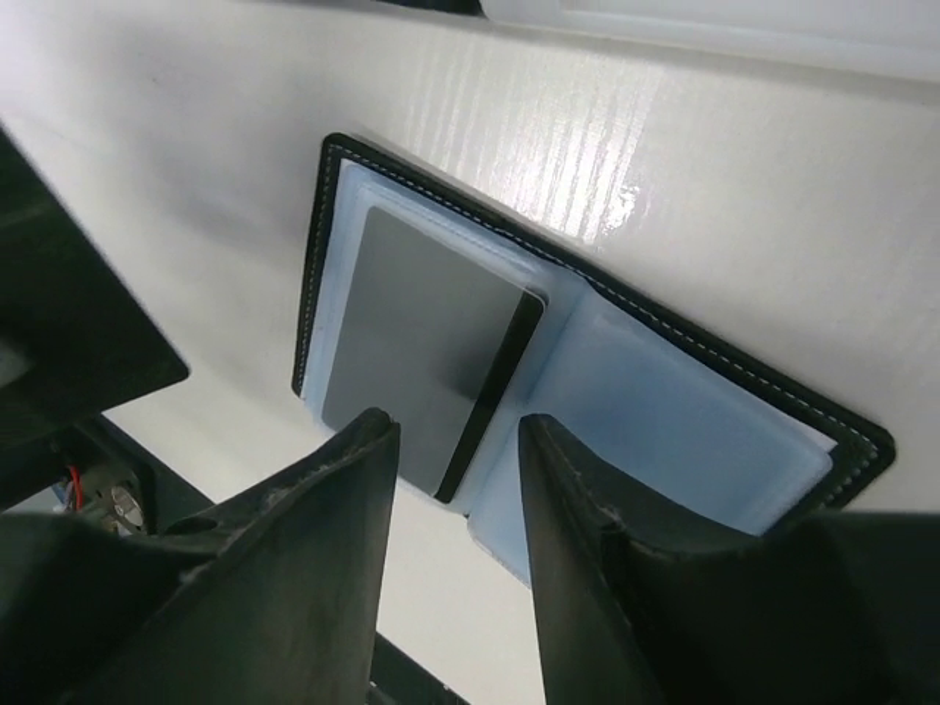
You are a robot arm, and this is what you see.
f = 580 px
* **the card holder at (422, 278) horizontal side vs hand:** Left
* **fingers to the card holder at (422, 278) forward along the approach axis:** 1.5 inches
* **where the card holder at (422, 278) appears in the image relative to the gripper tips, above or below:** Above
